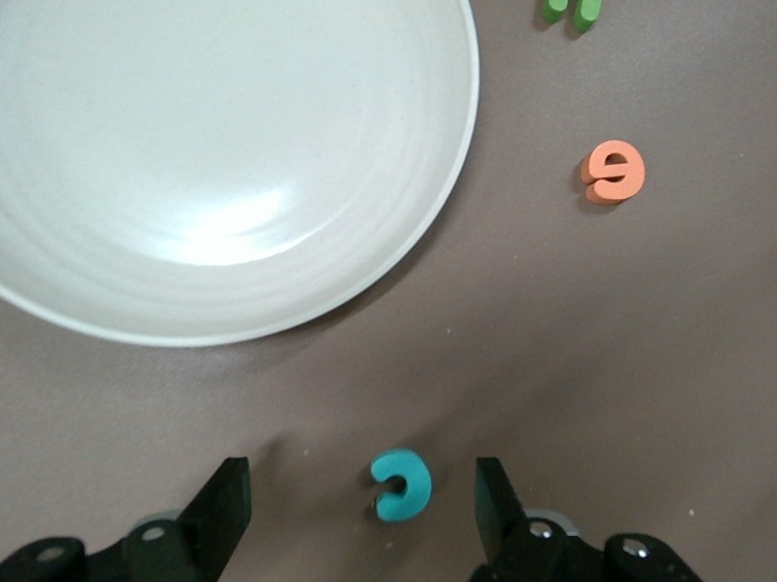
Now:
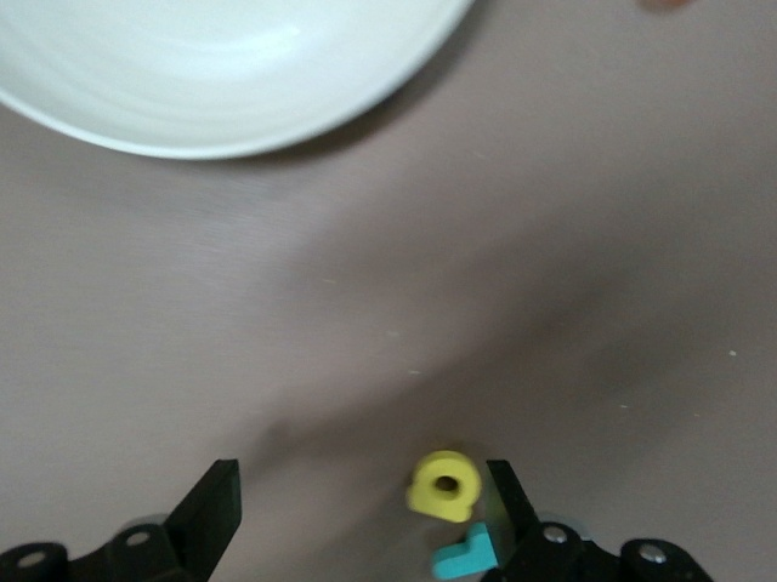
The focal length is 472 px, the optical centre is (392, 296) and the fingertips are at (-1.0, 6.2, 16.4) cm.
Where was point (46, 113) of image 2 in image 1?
[52, 307]
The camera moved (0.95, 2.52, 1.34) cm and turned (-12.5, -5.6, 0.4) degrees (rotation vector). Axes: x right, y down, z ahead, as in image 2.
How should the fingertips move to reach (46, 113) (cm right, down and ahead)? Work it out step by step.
In image 1: (52, 307)
Lens distortion: small
With the camera's turn undone = (52, 307) rotated by (12.5, 5.6, -0.4) degrees = (112, 207)
Parallax in y = 207 - 113 = 94 px
Pixels from centre = 207 - 296 = -89 px
Depth = (focal length × move down - pixels from centre × move ahead) / parallax = (472 × 2.52 - (-89) × 1.34) / 94 = (1189.44 - (-119.26)) / 94 = 1308.7 / 94 = 13.9 cm
Right of the camera ≈ -10.3 cm
Down from the camera ≈ -5.5 cm
From the fingertips = (right, down, depth) - fingertips = (-10.3, -5.5, 13.9) - (-1.0, 6.2, 16.4) = (-9.3, -11.7, -2.5) cm
If I closed now, would that point be between the fingertips? no
